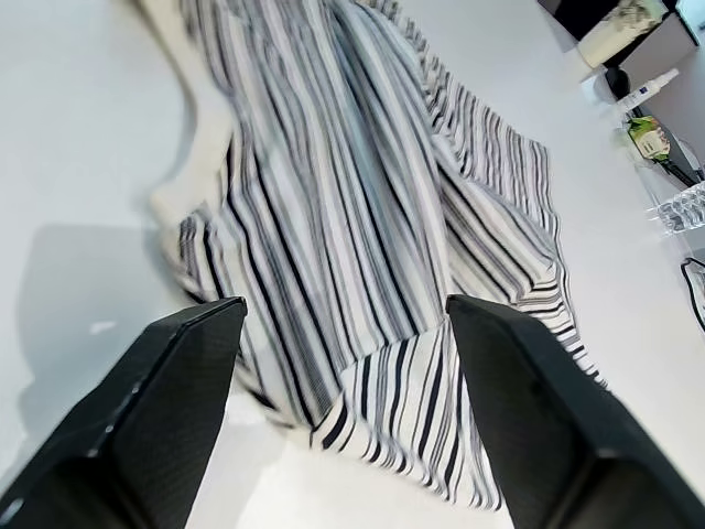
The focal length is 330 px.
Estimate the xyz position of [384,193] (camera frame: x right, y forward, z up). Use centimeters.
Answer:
(2.0, 19.3, 5.2)

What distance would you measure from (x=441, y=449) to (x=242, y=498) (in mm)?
95

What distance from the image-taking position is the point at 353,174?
0.627ft

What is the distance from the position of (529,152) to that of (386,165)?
24.3cm

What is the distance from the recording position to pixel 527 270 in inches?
9.27

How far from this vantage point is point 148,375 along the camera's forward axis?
0.059 m

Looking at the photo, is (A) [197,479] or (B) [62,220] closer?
(A) [197,479]

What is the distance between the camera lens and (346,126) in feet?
0.666

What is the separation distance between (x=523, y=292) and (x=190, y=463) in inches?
9.01

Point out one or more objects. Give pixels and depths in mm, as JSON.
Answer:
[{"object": "striped cloth", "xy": [364, 222], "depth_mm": 182}]

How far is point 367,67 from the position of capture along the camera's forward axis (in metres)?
0.222

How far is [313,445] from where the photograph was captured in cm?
13.3

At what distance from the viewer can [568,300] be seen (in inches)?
10.81

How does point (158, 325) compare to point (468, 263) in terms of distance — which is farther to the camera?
point (468, 263)

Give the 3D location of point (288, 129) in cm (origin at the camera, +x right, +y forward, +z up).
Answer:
(-3.5, 18.4, 8.5)

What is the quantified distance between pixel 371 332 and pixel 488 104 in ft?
1.040

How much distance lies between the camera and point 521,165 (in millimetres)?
338

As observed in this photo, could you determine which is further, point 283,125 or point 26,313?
point 283,125
